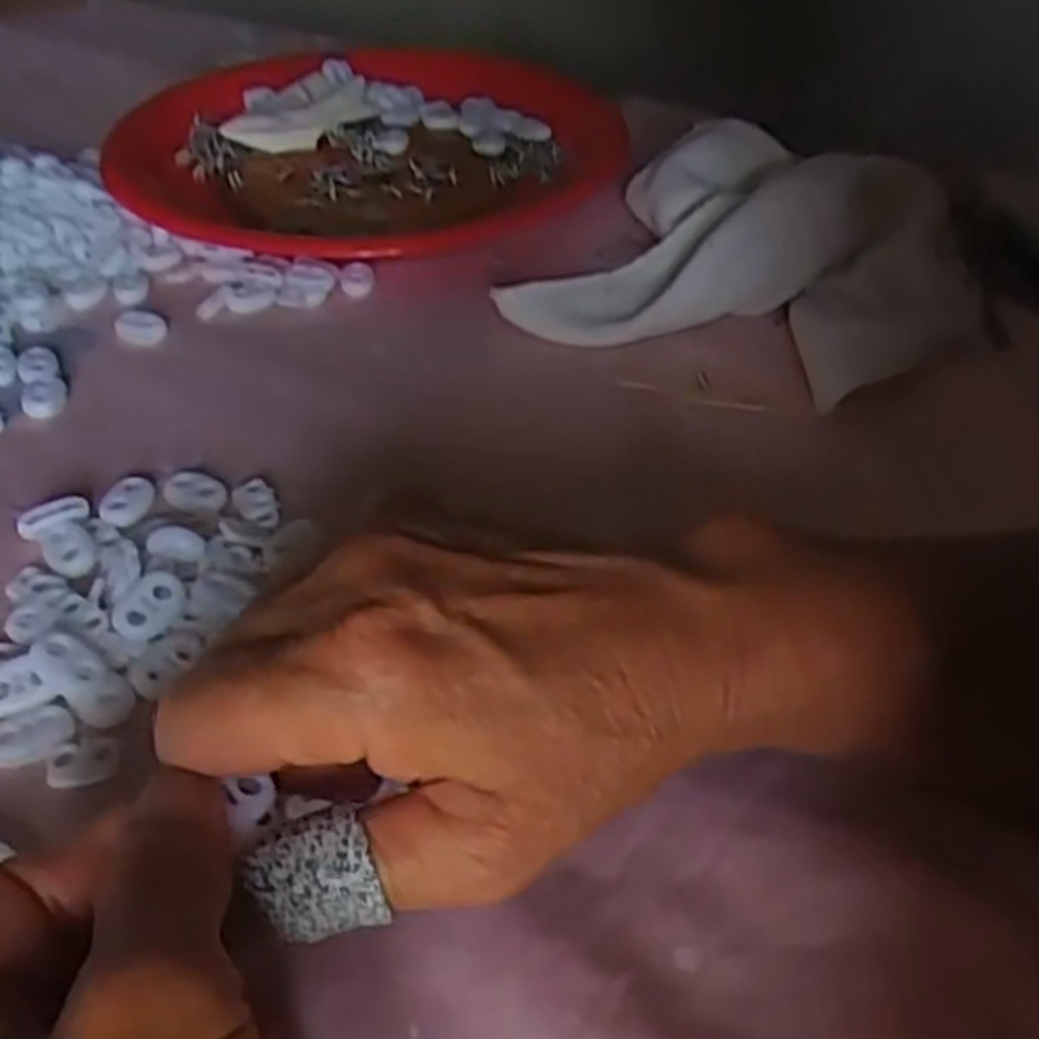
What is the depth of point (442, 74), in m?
0.56
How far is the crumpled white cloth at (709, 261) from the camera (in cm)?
45.7
